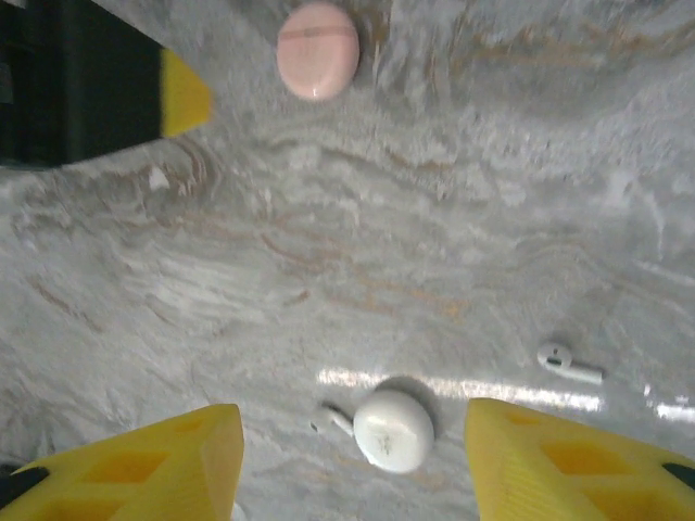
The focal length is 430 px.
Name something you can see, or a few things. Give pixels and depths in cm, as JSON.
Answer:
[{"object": "white case", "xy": [393, 431], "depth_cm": 25.0}]

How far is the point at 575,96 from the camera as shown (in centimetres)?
19.4

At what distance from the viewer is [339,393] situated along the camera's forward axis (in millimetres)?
283

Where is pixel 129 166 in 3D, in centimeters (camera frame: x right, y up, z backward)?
(-17.5, 7.5, -33.6)

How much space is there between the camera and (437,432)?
0.840 ft

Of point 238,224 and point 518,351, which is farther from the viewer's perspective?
point 238,224

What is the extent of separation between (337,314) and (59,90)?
184 mm

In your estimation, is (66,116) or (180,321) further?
(180,321)

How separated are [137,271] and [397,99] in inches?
10.14

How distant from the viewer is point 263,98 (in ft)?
0.89

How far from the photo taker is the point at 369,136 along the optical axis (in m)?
0.24

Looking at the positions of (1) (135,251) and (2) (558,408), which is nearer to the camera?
(2) (558,408)

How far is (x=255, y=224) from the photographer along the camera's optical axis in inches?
11.41

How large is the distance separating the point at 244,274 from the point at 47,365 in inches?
11.96

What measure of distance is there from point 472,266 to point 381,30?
13.7cm

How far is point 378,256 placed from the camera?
253 millimetres

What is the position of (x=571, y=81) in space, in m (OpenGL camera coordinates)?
(0.103, 0.082, -0.194)

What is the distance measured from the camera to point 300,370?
294mm
